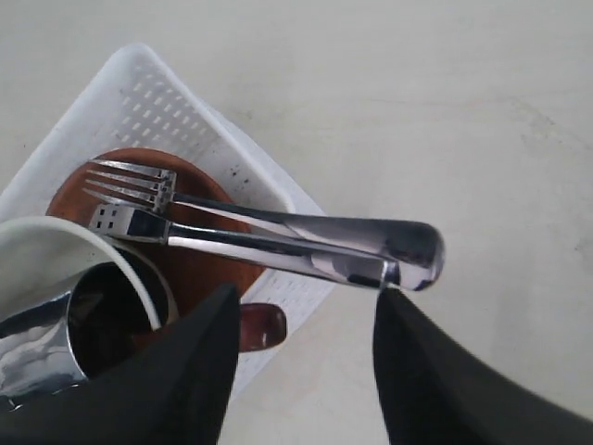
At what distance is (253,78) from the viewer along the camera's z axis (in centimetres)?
30.6

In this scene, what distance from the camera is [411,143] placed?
0.803 ft

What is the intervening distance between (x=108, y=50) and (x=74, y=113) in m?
0.172

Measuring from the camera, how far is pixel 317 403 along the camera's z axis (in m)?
0.238

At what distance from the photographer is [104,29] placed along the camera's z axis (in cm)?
39.4

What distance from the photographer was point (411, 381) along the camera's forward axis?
0.087 meters

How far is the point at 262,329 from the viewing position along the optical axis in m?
0.141

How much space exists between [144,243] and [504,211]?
18.0cm

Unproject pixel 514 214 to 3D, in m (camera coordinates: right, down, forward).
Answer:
(0.102, 0.005, 0.215)

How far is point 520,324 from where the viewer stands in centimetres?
20.4

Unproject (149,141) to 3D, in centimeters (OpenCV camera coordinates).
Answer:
(-8.7, -3.8, 27.4)

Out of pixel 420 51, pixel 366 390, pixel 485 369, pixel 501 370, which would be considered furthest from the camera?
pixel 420 51

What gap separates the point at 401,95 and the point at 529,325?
0.434 feet

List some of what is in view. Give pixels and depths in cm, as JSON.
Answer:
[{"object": "perforated white basket", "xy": [140, 103], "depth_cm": 25.4}, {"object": "polished steel fork", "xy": [131, 181], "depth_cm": 23.9}]

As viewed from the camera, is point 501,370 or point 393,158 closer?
point 501,370

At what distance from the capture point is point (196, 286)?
23.8cm

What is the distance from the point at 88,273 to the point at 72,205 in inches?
2.59
